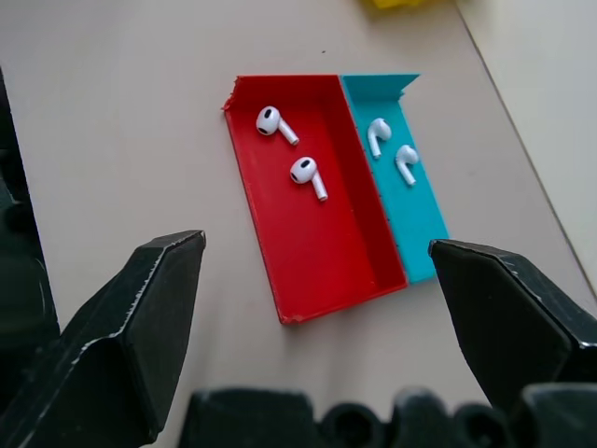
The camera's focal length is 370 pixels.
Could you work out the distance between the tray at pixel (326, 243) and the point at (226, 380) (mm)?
approx 100 millimetres
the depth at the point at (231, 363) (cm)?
It's 19.4 centimetres away.
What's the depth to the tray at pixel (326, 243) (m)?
It's about 0.237 metres away.
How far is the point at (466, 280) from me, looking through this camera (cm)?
Roughly 8.5 centimetres from the viewpoint.
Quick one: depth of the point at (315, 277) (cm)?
Estimated at 22.6 centimetres.
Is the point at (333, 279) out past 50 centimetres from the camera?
No.
